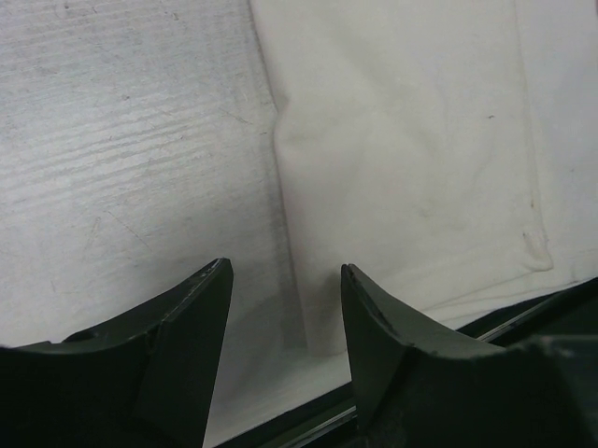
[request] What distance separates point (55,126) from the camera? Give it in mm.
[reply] The depth of point (55,126) is 130 mm.
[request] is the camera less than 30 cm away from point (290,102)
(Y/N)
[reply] Y
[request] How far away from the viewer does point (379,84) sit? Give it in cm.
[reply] In this image, the depth of point (379,84) is roughly 16.2 cm.
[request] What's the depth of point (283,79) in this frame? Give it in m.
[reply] Point (283,79) has a depth from the camera of 0.150 m.
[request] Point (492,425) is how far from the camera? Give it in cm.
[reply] From where the picture was taken, point (492,425) is about 4.0 cm away.
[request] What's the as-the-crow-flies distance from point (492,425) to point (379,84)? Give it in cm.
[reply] The distance of point (492,425) from point (379,84) is about 14.9 cm.
